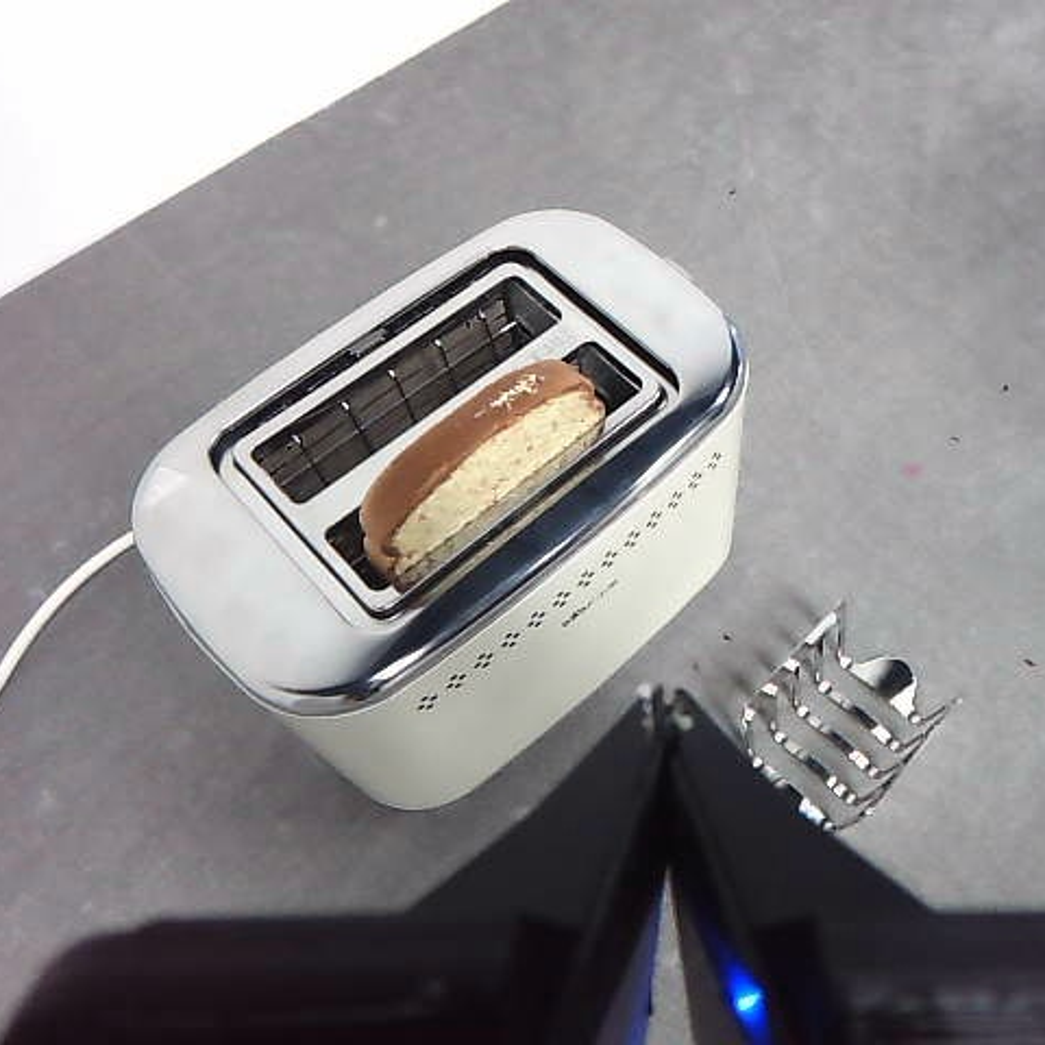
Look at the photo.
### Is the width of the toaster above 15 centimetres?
yes

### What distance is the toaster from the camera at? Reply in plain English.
37.0 centimetres or so.

